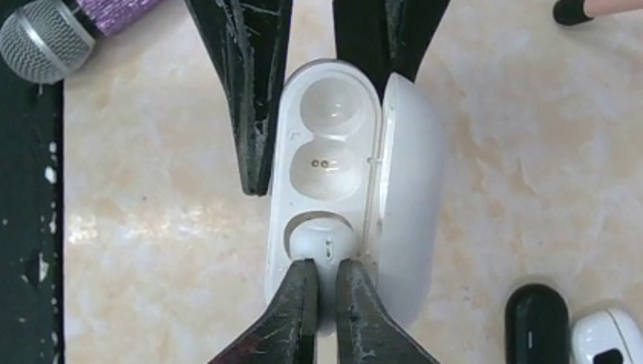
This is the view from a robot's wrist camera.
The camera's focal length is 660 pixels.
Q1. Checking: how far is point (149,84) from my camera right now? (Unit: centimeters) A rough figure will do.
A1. Approximately 45 centimeters

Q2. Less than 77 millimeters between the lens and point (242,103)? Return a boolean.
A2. False

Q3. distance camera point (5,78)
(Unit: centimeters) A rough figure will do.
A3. Approximately 46 centimeters

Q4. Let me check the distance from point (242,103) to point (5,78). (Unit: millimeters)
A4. Approximately 357 millimeters

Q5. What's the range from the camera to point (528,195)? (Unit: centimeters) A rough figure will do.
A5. Approximately 44 centimeters

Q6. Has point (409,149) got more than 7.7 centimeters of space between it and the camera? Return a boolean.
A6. True

